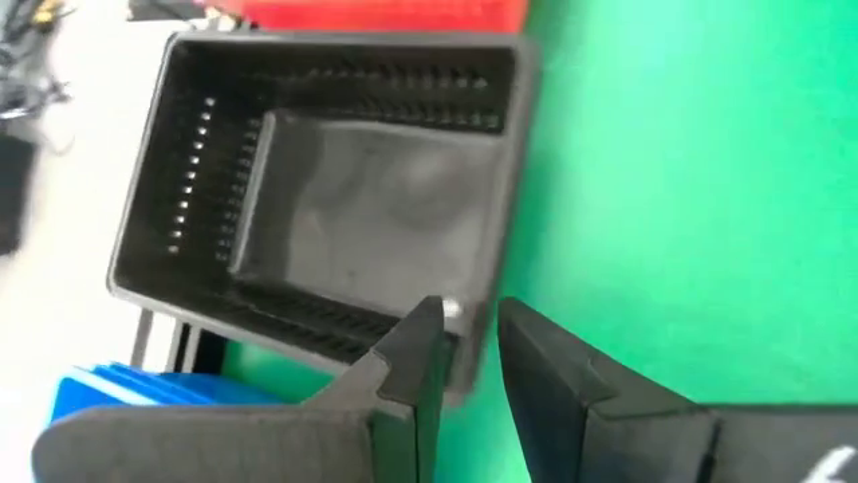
> Edge to edge, how wide is the top black basket? Give it in centimetres. Number only.
11
> distance from camera to the top black basket? Give it in centimetres. Number only.
22
